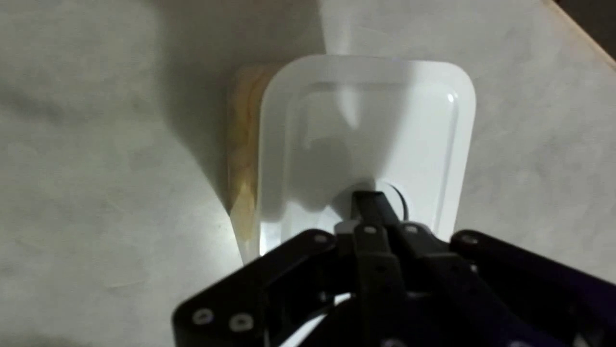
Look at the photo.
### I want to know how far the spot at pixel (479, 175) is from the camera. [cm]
approximately 40.5 cm

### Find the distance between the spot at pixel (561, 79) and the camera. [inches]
approximately 15.8 in

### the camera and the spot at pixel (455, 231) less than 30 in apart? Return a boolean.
true

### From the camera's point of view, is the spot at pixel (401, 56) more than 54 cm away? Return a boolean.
false

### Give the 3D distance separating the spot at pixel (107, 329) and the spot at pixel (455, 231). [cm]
approximately 37.9 cm

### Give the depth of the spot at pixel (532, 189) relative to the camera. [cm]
approximately 44.2 cm

